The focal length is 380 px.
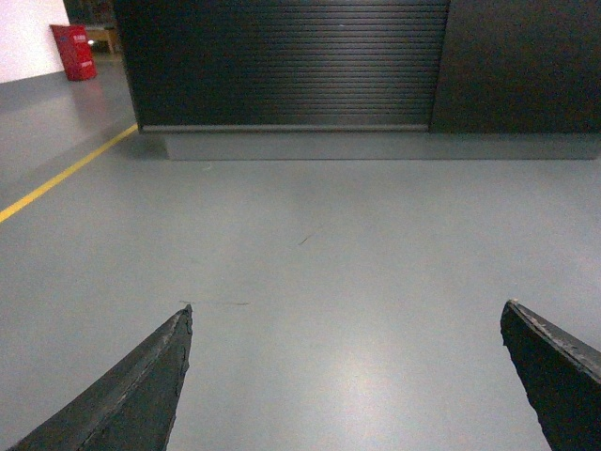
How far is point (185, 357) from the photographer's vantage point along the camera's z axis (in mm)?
95

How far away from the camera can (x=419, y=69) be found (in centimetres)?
158.7

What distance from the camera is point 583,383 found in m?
0.071

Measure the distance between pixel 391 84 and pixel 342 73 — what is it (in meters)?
0.214

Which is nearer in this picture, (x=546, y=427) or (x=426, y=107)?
(x=546, y=427)

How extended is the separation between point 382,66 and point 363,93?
13.1cm

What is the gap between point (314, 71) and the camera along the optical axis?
160.6cm

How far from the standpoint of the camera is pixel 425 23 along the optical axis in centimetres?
151.4

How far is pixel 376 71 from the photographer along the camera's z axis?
1.597m

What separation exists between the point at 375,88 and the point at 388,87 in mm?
56

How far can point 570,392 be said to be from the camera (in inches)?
2.91

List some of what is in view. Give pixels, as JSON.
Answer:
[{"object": "checkout", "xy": [283, 61]}]

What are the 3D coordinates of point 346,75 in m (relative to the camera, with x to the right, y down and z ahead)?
(0.163, -0.671, 1.604)

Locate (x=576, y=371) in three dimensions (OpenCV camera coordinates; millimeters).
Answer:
(52, 27, 73)

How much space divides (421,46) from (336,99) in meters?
0.400

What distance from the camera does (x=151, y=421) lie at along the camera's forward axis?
7.9cm

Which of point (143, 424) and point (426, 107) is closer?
point (143, 424)

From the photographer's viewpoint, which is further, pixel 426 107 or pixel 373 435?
pixel 426 107
